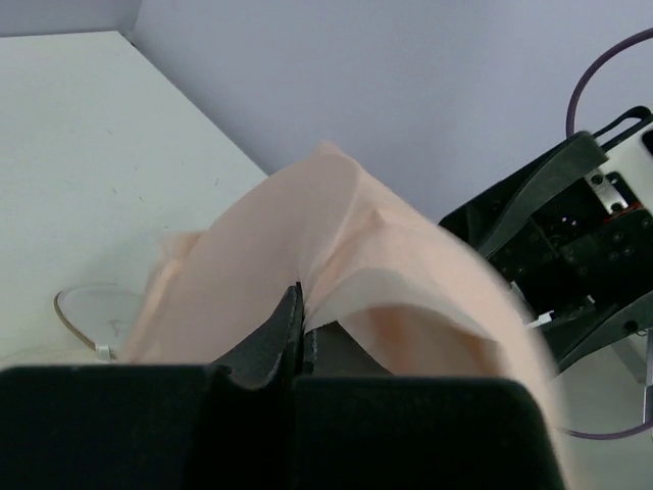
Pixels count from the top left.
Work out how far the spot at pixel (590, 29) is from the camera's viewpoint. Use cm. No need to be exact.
Approx. 54 centimetres

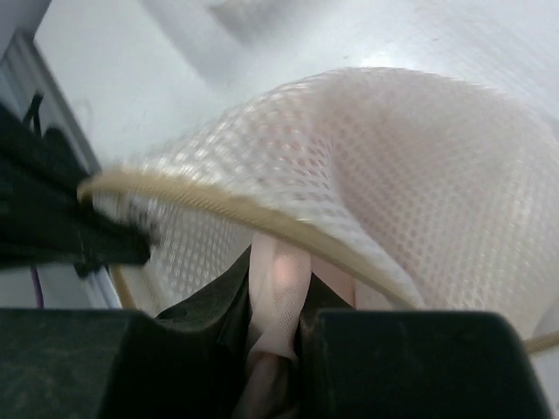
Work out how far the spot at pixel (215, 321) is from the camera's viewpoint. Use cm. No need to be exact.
Approx. 7 centimetres

